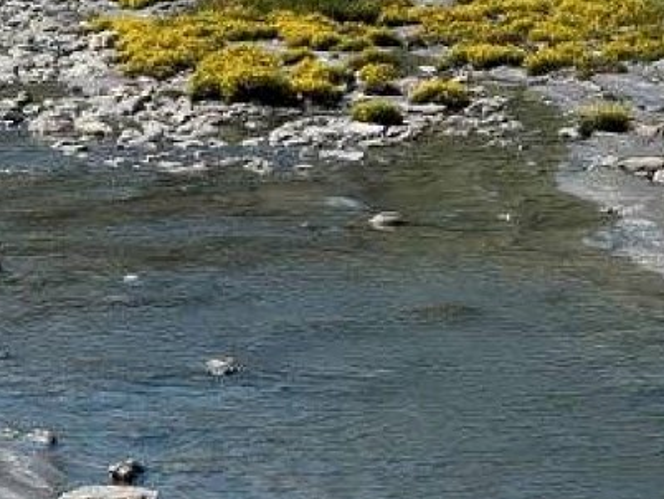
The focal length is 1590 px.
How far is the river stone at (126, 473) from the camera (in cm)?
1441.4
